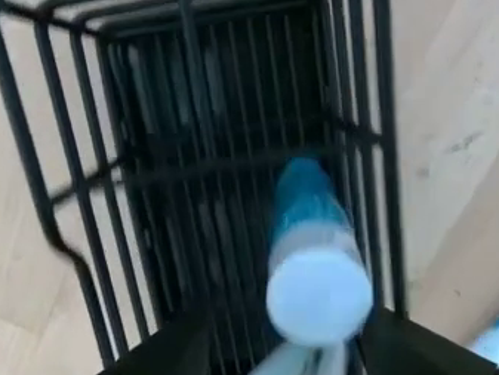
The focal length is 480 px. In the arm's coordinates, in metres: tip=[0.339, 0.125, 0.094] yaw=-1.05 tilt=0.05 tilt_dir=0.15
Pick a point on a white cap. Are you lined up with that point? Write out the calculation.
White cap: pixel (319, 295)
Going straight down, the gripper lands at: (262, 224)
Error right in the image ≈ 0.004 m
Error up in the image ≈ 0.014 m (as if seen from straight overhead; perspective puts the point's pixel below the landing spot)
Image right, in the arm's axes = (cos(yaw), sin(yaw)) = (cos(-1.05), sin(-1.05)) = (0.498, -0.867)
Image up, in the arm's axes = (-sin(yaw), cos(yaw)) = (0.867, 0.498)
Move = error right · image right + error up · image up = 0.004 · (0.498, -0.867) + 0.014 · (0.867, 0.498) = (0.014, 0.004) m
Goal = tip + move = (0.339, 0.125) + (0.014, 0.004) = (0.353, 0.129) m
Distance to move = √(0.014² + 0.004²) = 0.015 m
Lined up (within 0.02 m)? 0.015 < 0.02, so yes
